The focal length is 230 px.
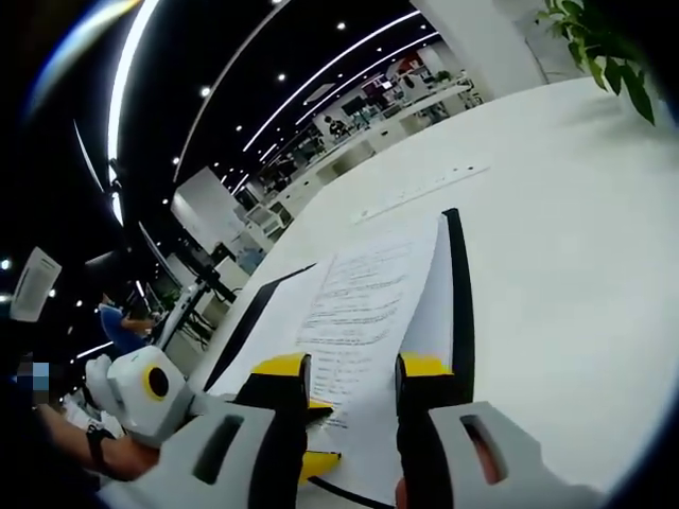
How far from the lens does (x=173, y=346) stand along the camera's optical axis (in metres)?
1.25

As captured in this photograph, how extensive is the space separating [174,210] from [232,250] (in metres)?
1.84

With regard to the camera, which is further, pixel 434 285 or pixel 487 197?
pixel 487 197

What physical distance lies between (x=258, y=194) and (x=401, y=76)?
13.774 ft

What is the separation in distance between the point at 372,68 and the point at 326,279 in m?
6.69

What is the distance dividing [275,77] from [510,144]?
184.38 inches

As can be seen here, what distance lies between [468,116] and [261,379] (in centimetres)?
86.2

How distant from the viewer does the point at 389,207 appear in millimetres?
404

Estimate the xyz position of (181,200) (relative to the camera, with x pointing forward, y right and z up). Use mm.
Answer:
(3557, -3393, 1202)

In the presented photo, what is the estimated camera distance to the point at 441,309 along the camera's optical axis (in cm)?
16.8

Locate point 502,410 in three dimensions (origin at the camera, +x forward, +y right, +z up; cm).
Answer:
(8.7, 9.3, -9.1)

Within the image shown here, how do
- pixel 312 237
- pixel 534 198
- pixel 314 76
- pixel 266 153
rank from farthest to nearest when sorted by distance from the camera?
pixel 266 153 → pixel 314 76 → pixel 312 237 → pixel 534 198

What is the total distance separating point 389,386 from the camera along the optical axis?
5.67 inches

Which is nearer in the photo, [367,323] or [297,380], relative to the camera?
[297,380]

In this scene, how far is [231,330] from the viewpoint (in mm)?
474

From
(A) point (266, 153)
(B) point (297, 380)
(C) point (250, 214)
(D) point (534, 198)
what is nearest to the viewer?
(B) point (297, 380)

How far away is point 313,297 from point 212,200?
4767 millimetres

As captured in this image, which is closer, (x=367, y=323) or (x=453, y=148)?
(x=367, y=323)

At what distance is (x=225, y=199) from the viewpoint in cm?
418.7

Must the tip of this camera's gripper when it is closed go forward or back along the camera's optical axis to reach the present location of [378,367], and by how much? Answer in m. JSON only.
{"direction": "forward", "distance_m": 0.039}

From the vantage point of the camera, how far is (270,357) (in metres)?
0.28

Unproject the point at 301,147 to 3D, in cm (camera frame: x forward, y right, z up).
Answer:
(501.2, -114.3, 278.1)

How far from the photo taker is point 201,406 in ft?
0.44

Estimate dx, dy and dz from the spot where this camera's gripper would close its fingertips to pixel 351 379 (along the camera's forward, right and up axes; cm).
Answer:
(4.5, -0.1, -3.9)

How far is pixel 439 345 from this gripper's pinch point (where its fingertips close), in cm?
6.6

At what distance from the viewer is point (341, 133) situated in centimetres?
487.1

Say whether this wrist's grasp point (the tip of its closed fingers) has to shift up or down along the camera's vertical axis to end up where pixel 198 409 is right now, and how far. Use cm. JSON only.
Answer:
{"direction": "down", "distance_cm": 6.9}
